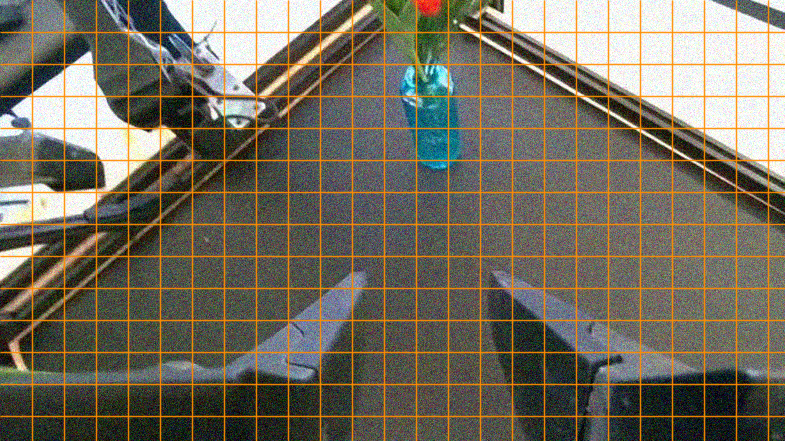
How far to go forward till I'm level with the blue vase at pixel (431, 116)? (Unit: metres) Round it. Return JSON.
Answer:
{"result_m": 0.31}
